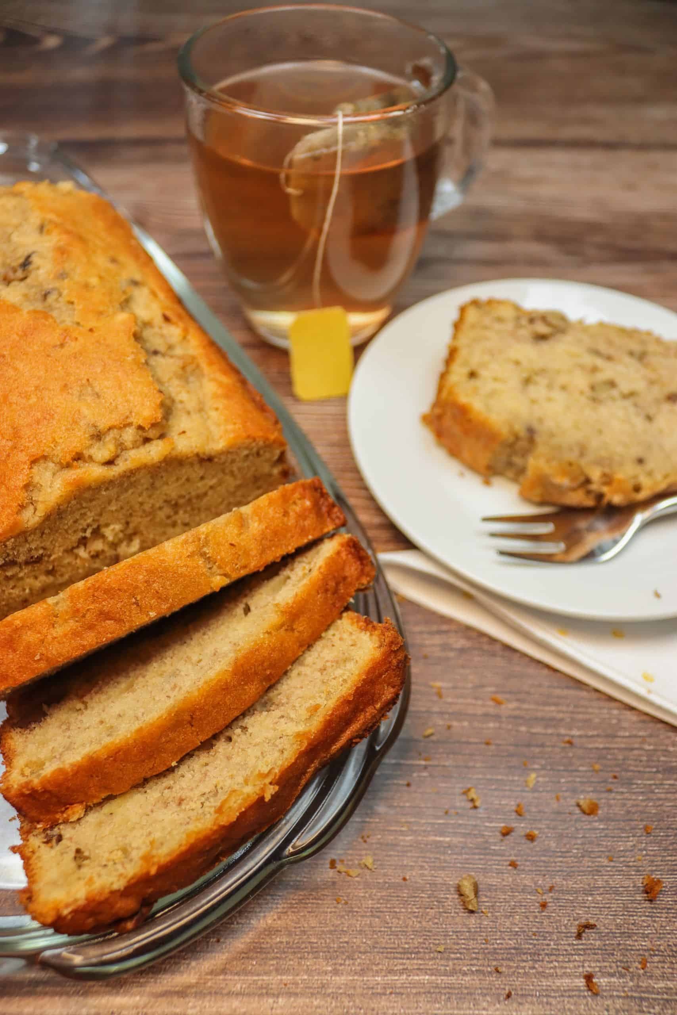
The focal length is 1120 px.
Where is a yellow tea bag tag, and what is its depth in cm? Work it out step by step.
Pixel: (321, 353)
Opposite edges: (319, 398), (323, 307)
Size in pixels = sqrt((323 - 319)^2 + (398 - 307)^2) = 91 px
Physical size: about 3.1 cm
Depth = focal length * physical size / size in pixels = 1120 * 3.1 / 91 = 38.2 cm
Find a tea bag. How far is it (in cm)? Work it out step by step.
Pixel: (347, 151)
Opposite edges: (300, 225), (407, 86)
Size in pixels = sqrt((407 - 300)^2 + (225 - 86)^2) = 175 px
Physical size: about 5.4 cm
Depth = focal length * physical size / size in pixels = 1120 * 5.4 / 175 = 34.6 cm
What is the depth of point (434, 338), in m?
0.389
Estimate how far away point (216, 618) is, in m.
0.295
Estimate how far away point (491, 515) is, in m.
0.341
